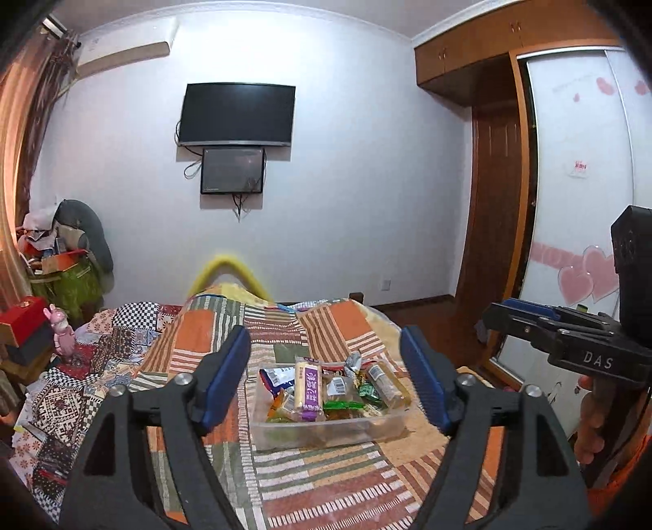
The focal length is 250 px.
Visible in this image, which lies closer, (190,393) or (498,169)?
(190,393)

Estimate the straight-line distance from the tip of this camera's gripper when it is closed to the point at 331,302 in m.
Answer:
0.826

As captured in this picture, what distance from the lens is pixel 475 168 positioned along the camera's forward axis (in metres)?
1.943

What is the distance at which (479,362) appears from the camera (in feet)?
4.552

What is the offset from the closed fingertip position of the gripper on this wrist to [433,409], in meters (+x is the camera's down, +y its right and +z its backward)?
(0.020, 0.041, 0.054)

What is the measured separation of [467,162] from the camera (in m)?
2.027

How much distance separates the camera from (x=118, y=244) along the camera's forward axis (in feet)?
4.104

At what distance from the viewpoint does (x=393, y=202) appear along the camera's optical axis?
1.892 metres

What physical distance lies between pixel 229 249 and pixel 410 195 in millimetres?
1443

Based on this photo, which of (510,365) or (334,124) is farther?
(334,124)

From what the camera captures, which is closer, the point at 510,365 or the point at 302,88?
the point at 510,365

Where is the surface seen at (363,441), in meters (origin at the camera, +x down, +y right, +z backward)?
(0.294, 0.061, -0.338)

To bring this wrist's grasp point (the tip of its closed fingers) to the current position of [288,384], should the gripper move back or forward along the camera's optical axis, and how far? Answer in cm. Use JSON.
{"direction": "forward", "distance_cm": 24.9}

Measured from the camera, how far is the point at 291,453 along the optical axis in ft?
1.025

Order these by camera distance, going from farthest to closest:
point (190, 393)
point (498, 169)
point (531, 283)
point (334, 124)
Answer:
point (498, 169) → point (334, 124) → point (531, 283) → point (190, 393)

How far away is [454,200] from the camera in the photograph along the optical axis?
2.110m

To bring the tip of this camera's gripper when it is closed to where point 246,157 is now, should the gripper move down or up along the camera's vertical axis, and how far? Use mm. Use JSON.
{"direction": "up", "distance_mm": 676}

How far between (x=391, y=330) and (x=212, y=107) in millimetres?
1543

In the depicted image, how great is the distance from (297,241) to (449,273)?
160.7 cm

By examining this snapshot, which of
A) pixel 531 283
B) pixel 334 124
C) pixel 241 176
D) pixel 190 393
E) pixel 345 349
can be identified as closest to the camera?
pixel 190 393

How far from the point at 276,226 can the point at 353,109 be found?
102.0cm

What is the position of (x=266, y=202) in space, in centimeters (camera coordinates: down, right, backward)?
(-39.9, -38.7, -156.3)

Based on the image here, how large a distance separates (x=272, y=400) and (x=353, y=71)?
202.8 cm

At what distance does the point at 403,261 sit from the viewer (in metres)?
2.085

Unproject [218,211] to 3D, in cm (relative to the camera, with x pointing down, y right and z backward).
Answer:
(-33.4, -68.7, -146.7)

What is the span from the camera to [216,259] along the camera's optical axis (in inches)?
60.73

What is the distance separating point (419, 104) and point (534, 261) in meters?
1.555
